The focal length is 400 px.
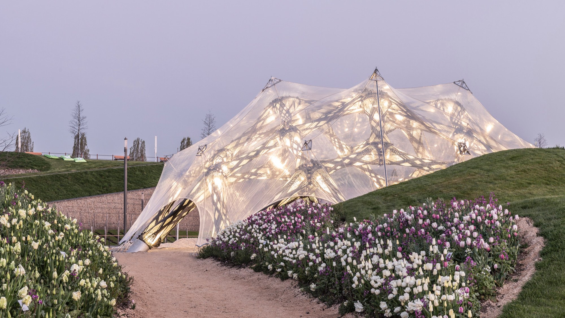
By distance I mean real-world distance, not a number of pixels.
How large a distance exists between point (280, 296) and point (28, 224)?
4.70 m

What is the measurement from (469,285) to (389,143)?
12855 millimetres

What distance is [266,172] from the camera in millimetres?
16594

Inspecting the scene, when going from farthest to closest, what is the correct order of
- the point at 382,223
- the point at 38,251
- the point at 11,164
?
the point at 11,164
the point at 382,223
the point at 38,251

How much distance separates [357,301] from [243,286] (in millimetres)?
3707

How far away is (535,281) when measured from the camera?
5809mm

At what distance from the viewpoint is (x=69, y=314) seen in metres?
4.21

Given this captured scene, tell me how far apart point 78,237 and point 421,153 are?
15.0 m

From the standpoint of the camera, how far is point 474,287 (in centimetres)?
559

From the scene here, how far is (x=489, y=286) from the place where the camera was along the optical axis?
5754mm

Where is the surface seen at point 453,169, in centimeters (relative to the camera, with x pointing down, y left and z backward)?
(41, -681, -1598)

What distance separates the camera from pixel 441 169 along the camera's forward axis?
17188 millimetres

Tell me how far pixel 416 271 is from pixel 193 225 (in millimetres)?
36651

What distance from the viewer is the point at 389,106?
18.8 meters

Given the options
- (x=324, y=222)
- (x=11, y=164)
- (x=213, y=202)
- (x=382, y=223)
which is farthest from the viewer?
(x=11, y=164)

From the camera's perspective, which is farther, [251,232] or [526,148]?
[526,148]

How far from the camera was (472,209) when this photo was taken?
7.82 m

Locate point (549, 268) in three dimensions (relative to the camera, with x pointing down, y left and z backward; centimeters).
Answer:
(165, -402, -603)

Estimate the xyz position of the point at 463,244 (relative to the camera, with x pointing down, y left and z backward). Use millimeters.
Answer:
(1311, -2779, -6160)

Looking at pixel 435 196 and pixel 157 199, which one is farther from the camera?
pixel 157 199

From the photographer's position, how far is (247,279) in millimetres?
9805

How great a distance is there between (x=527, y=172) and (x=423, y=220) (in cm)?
915

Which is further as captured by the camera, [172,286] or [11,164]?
[11,164]
